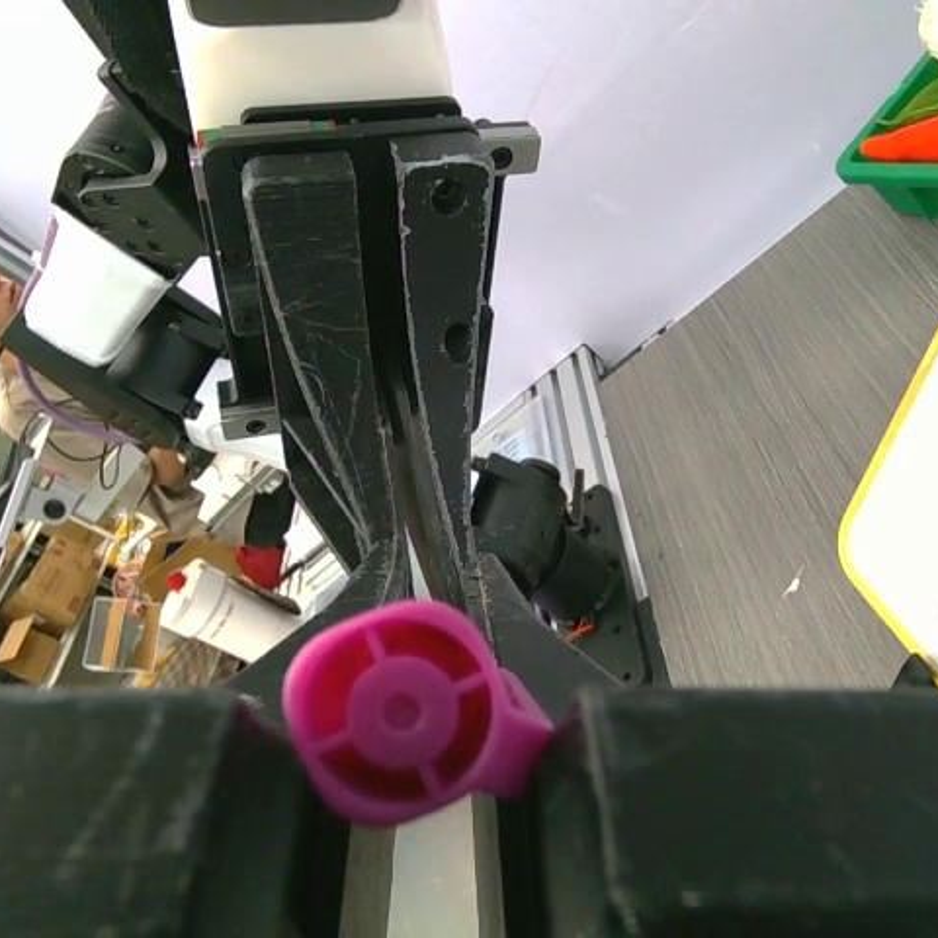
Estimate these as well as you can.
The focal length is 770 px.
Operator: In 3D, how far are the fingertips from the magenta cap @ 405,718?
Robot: approximately 9.2 cm
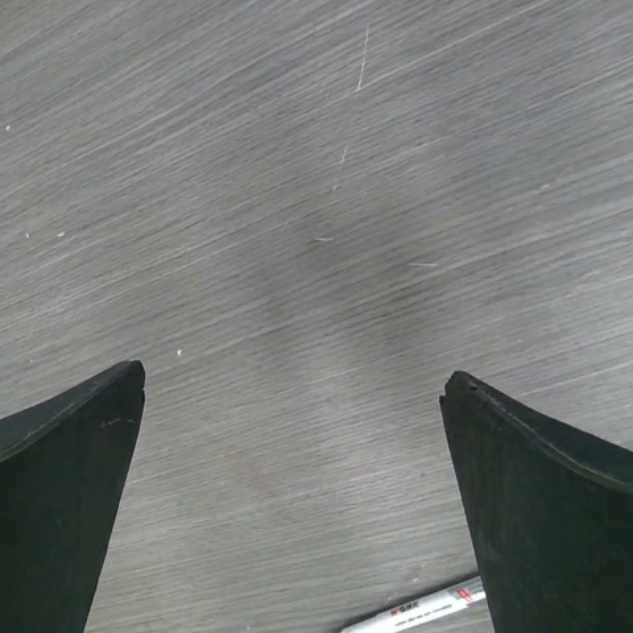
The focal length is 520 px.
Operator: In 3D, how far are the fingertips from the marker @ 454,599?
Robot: approximately 16.8 cm
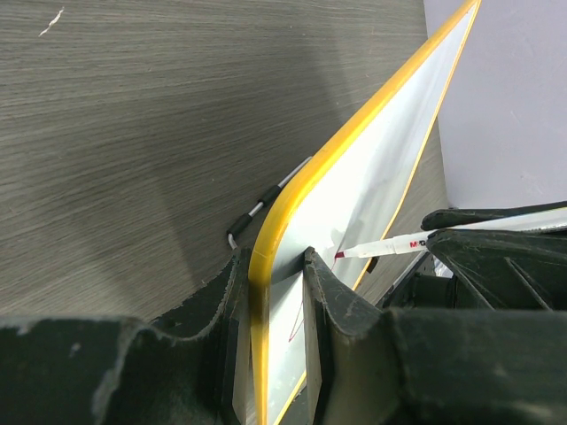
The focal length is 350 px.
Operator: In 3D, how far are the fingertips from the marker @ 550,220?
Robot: approximately 13.5 cm
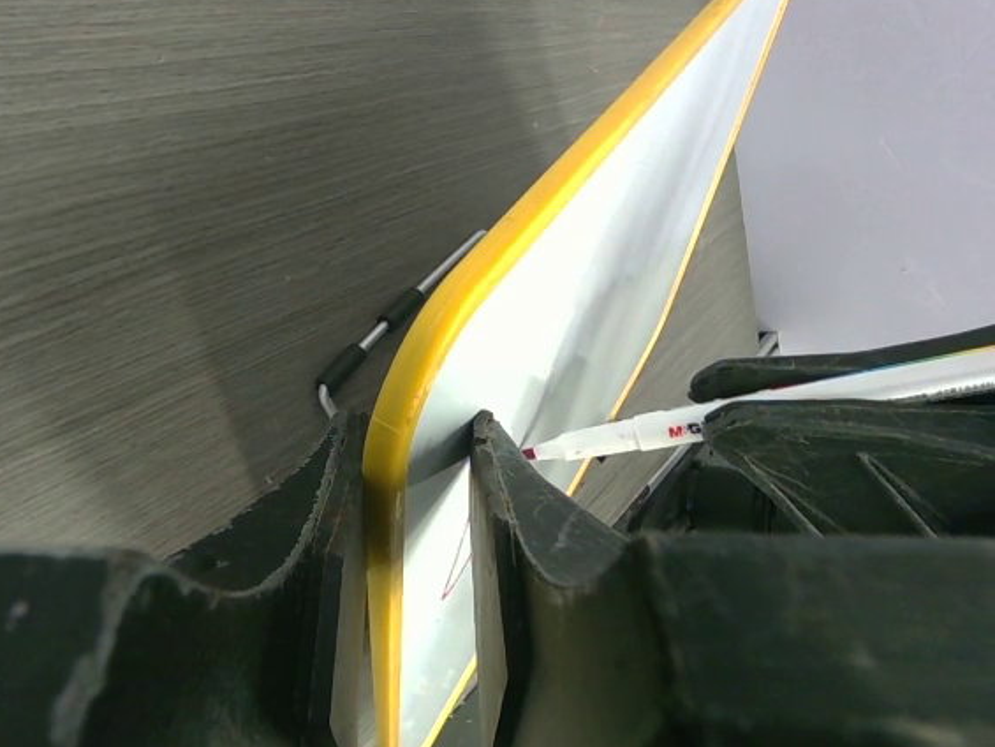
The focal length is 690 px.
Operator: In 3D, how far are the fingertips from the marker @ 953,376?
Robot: approximately 13.1 cm
